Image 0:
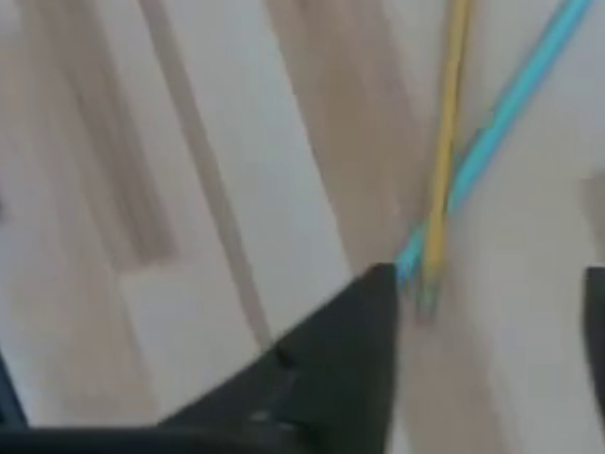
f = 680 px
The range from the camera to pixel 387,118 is 9.6 in.
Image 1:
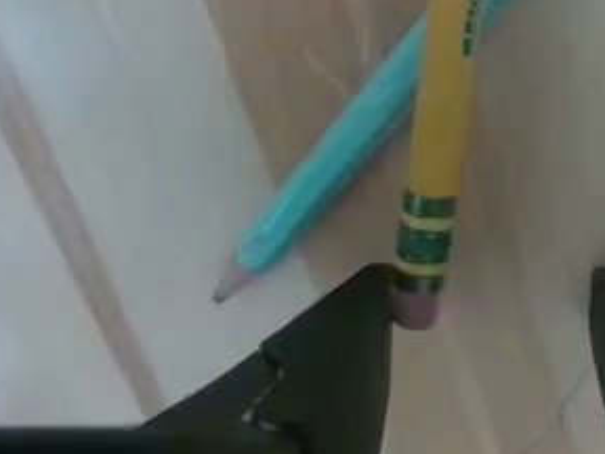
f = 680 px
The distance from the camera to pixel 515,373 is 4.7 in.
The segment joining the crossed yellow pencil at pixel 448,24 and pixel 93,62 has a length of 2.4 in.
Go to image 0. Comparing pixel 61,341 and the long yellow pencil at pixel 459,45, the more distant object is pixel 61,341.
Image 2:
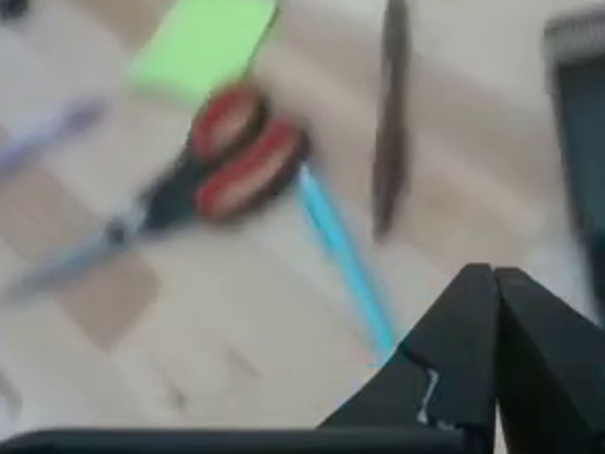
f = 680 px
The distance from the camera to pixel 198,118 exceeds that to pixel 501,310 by 11.9 in.
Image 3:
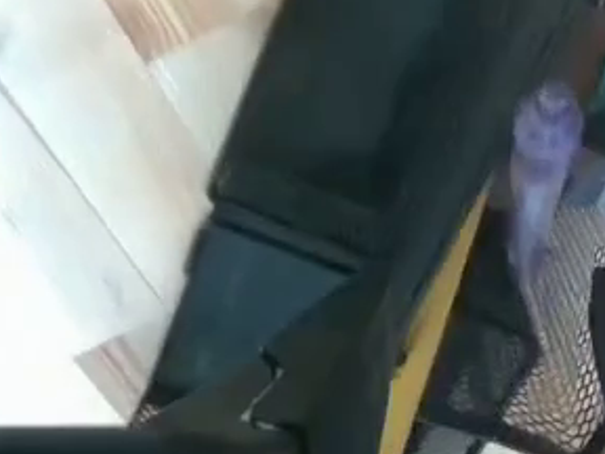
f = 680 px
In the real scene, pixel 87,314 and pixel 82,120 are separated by 2.9 in, point to point.
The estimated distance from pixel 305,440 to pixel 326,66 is 6.4 in.
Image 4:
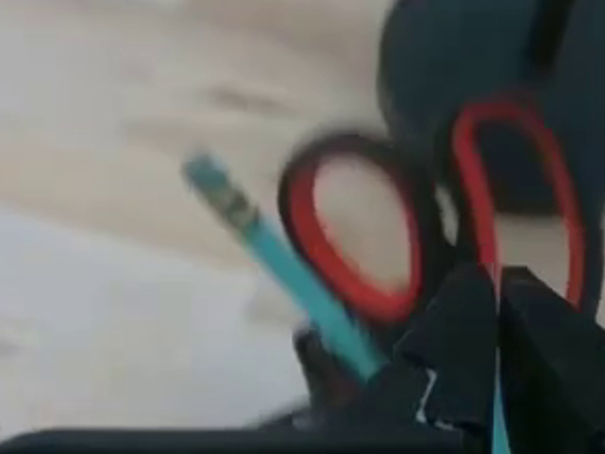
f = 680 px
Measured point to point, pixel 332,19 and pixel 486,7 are 3.2 in apart.
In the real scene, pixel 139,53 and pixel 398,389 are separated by 12.6 in, point to point.
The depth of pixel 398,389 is 2.6 in.
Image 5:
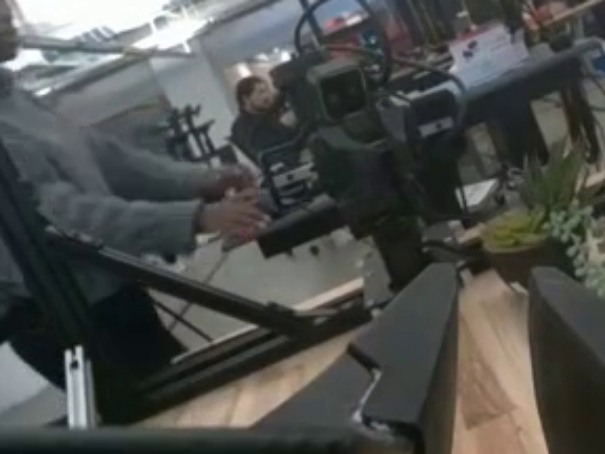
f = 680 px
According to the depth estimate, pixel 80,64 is 195.4 in from the camera.
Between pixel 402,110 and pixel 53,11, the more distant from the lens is pixel 53,11.
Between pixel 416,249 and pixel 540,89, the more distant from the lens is pixel 540,89.
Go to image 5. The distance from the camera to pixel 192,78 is 195.7 in.
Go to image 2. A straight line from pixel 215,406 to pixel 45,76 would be 10.4 in long.
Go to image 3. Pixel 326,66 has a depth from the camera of 8.2 in.
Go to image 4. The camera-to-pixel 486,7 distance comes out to 12.8 in.
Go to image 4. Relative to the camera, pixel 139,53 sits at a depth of 14.0 in.
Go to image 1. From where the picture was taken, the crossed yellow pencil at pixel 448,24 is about 3.5 in away.
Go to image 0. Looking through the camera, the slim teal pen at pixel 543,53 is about 8.9 in away.
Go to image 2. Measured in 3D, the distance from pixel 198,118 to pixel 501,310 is 12.6 in.
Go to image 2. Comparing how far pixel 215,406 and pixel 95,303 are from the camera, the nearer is pixel 215,406.
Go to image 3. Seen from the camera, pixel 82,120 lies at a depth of 9.3 in.
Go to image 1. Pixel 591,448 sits 4.7 in from the camera.
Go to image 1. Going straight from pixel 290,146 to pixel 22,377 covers 3.1 in.
